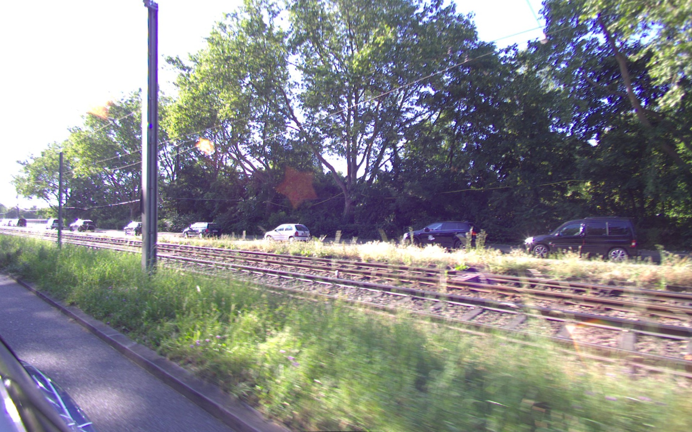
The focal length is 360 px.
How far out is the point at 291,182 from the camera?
1487 inches

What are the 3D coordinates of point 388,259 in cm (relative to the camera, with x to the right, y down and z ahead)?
(166, 152, 1248)

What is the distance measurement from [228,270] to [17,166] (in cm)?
8564

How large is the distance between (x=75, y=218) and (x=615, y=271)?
283 ft

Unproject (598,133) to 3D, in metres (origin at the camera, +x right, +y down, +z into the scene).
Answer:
(14.10, -4.34, 19.67)

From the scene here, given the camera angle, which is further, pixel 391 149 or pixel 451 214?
pixel 391 149

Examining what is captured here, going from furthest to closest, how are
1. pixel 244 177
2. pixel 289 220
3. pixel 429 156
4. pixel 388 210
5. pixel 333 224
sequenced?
pixel 244 177 > pixel 289 220 > pixel 333 224 > pixel 388 210 > pixel 429 156

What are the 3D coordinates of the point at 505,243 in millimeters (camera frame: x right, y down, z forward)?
(10055, 1689, 21937)

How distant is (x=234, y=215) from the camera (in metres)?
39.7

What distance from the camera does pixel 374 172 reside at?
993 inches

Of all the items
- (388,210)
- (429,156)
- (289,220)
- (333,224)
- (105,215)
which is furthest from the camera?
(105,215)

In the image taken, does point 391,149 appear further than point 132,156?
No

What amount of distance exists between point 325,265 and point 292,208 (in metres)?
22.0

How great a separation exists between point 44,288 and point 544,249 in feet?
55.9

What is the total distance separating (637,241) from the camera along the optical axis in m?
13.7

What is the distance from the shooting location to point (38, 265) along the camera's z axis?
29.9ft

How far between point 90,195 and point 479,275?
8007 centimetres

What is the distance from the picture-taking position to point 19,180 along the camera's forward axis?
3005 inches

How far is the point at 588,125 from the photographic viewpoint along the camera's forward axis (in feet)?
66.8

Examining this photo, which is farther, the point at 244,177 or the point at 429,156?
the point at 244,177

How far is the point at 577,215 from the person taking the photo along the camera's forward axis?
773 inches

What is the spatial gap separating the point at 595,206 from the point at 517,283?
51.8ft

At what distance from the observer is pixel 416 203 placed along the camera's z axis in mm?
24460
